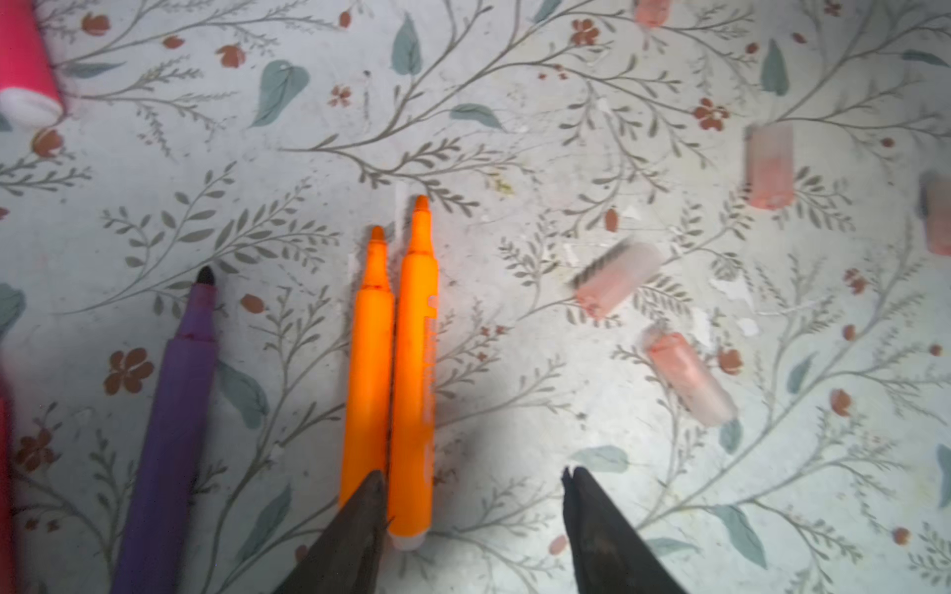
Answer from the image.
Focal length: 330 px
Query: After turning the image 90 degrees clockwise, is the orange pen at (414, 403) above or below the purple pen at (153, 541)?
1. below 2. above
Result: 1
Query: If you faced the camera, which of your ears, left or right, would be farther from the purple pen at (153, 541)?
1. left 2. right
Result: 1
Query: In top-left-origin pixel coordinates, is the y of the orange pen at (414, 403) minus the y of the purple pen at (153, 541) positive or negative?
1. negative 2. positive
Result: 1
